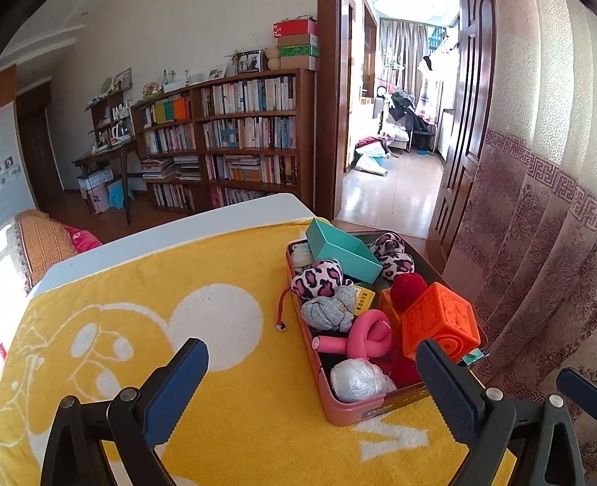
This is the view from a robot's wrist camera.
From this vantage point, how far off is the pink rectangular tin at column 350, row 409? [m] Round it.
0.17 metres.

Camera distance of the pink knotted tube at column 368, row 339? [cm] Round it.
22 centimetres.

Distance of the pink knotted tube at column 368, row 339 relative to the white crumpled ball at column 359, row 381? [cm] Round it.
5 centimetres.

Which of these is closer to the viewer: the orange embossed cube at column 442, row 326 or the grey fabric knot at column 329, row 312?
The orange embossed cube.

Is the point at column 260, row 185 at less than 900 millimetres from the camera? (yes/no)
No.

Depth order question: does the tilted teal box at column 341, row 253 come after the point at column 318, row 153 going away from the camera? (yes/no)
No.

